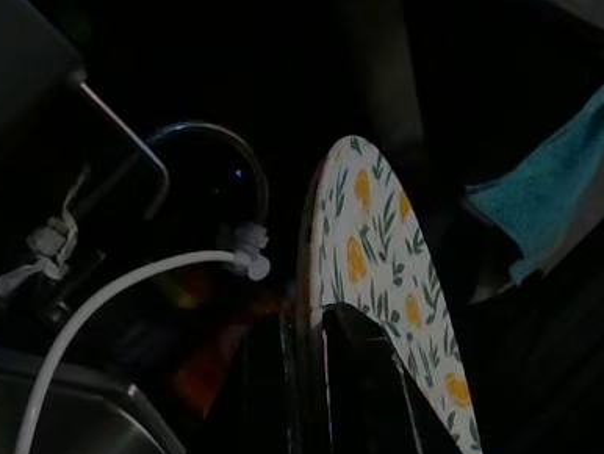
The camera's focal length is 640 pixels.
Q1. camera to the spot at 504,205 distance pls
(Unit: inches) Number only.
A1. 21.7

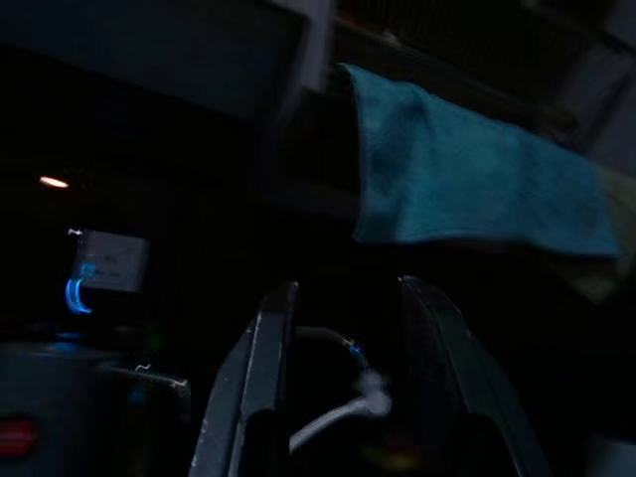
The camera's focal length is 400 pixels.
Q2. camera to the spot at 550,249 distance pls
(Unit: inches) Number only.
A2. 16.0

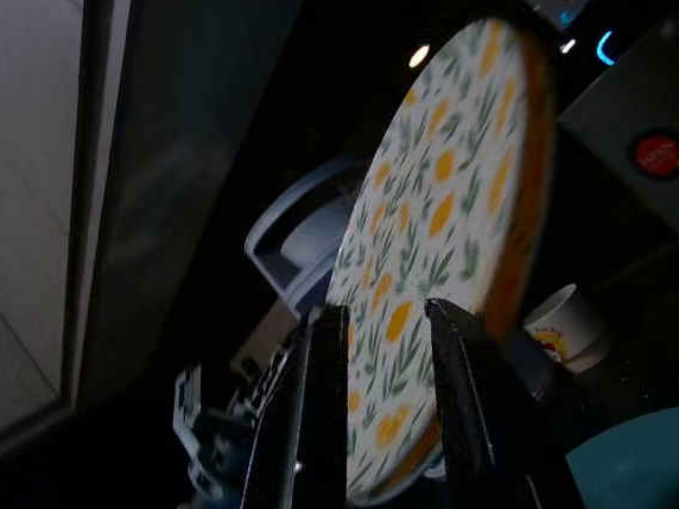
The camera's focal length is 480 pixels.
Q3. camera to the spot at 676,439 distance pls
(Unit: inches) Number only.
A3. 12.7

